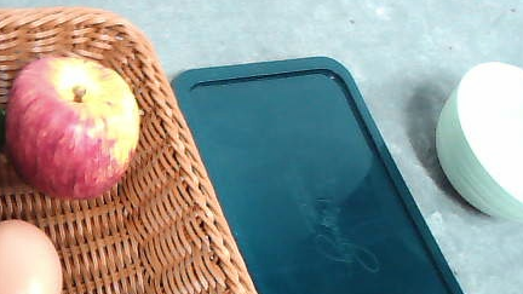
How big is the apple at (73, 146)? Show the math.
Physical size ~ 7.6 cm
Edge pixels: (73, 57), (73, 197)
Size in pixels = 197 - 57 = 140 px
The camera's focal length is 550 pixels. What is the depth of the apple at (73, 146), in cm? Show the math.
Distance from the camera = focal length * physical size / size in pixels = 550 * 7.6 / 140 = 29.9 cm
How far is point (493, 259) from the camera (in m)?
0.440
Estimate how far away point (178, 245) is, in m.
0.312
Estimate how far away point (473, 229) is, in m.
0.447
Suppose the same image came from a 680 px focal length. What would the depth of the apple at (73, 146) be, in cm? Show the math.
Distance from the camera = focal length * physical size / size in pixels = 680 * 7.6 / 140 = 36.9 cm
